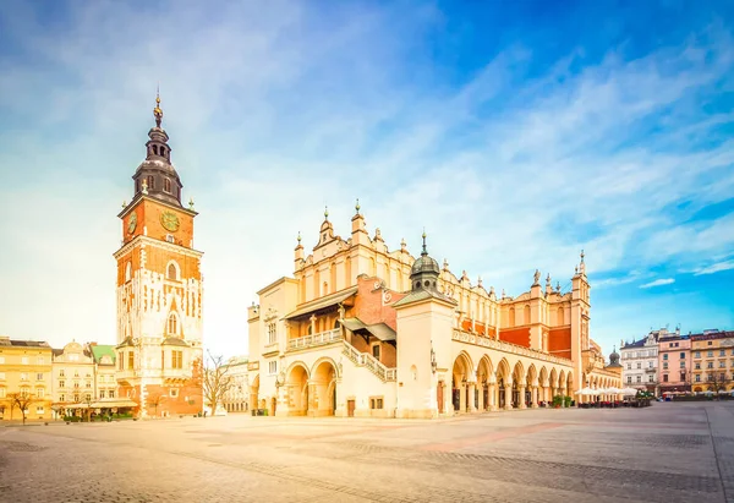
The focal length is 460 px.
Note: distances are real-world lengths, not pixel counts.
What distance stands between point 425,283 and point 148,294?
37323 mm

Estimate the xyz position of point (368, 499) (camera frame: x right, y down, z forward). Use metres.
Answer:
(0.03, 4.28, 7.87)

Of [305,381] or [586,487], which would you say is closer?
[586,487]

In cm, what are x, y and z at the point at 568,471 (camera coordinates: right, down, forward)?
(440, 481, 997)

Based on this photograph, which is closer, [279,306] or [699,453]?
[699,453]

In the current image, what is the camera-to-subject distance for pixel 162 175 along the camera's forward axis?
198ft

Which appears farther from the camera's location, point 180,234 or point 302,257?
point 180,234

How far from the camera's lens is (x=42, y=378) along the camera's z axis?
77750mm

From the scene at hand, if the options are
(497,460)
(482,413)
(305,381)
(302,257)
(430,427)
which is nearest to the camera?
(497,460)

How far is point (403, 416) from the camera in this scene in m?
30.5

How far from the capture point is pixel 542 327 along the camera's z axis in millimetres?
60406

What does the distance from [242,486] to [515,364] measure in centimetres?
3841

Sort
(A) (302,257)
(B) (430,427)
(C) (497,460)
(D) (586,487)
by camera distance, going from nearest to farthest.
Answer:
(D) (586,487), (C) (497,460), (B) (430,427), (A) (302,257)

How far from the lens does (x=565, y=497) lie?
780 centimetres

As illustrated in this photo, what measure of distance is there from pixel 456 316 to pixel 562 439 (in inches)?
1267

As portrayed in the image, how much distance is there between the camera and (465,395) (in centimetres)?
3769

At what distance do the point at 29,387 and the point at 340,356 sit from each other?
69020 millimetres

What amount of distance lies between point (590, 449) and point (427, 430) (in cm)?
898

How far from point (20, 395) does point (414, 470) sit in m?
86.5

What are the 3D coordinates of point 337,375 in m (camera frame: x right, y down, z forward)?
(-2.32, 9.58, 35.34)

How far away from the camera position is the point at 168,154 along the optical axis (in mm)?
63875

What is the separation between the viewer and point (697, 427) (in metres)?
20.1

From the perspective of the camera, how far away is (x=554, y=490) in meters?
8.34
